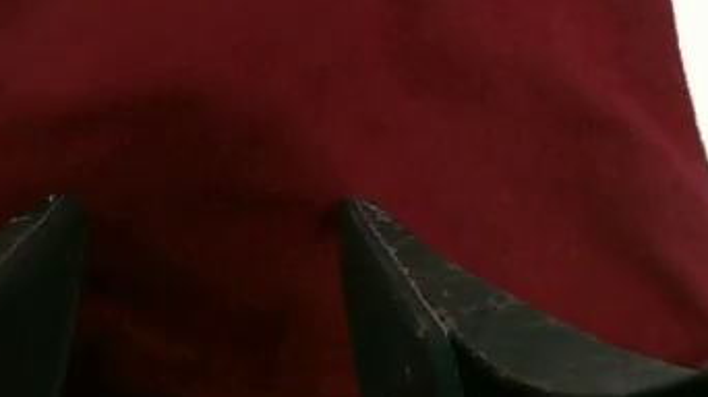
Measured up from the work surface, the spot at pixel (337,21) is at 0 millimeters.
